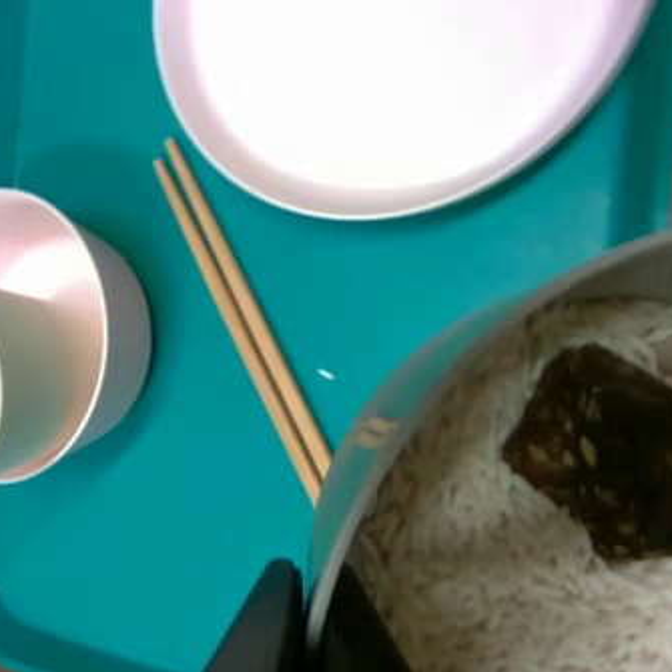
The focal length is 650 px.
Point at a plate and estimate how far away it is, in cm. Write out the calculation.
Location: (364, 107)
Endpoints: (175, 109), (586, 109)
Span in pixels = 586 - 175 = 411 px
Physical span ~ 15.8 cm
Depth = focal length * physical span / span in pixels = 650 * 15.8 / 411 = 25.0 cm
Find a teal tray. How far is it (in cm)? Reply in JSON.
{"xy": [105, 558], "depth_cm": 30.5}
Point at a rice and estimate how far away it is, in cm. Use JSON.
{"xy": [546, 634], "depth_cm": 12.0}
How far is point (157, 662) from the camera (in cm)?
29.4
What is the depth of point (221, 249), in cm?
27.7
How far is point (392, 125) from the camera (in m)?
0.250
